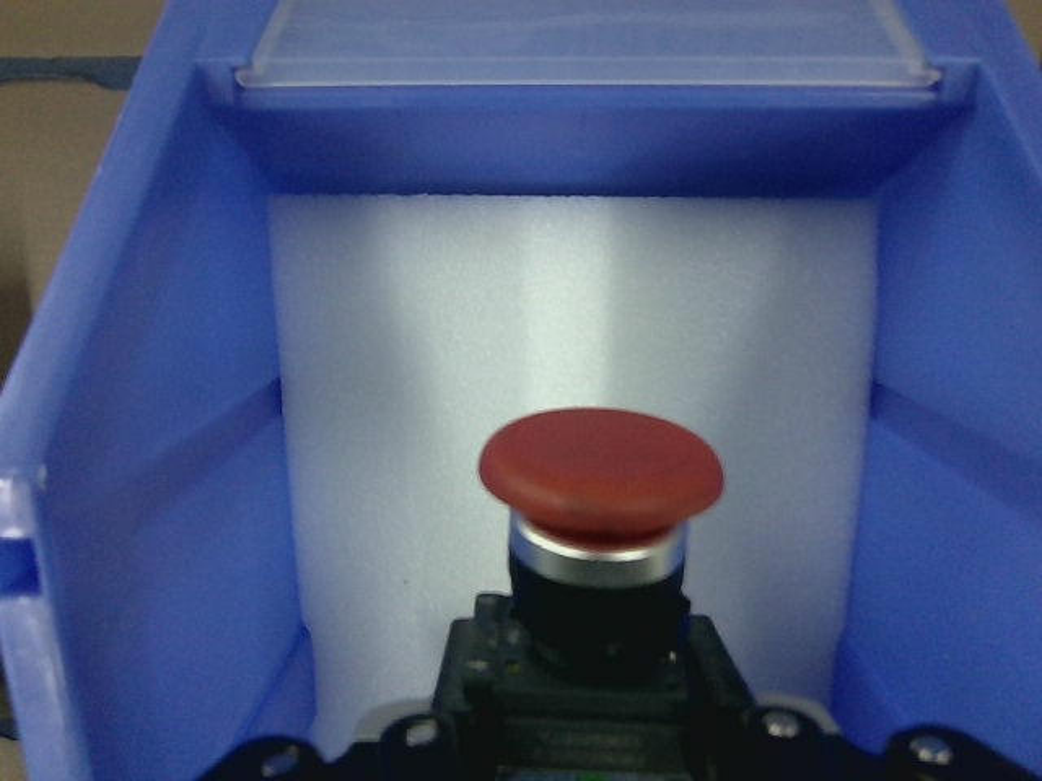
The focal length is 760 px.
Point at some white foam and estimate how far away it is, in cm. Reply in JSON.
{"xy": [440, 318], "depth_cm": 22.2}
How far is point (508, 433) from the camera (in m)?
0.142
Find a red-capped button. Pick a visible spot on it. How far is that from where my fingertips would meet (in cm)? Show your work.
Where the fingertips would meet: at (579, 662), depth ≈ 16.0 cm
Red-capped button: at (598, 479), depth ≈ 12.6 cm
Ahead = object depth − fingertip depth = 12.6 − 16.0 = -3.4 cm
Right of the fingertips ≈ 0.1 cm
Down from the fingertips ≈ -4.3 cm
Straight-line distance = √(ahead² + right² + down²) = √((-3.4)² + 0.1² + (-4.3)²) = 5.5 cm
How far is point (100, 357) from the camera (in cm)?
13.4
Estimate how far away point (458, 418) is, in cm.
22.9
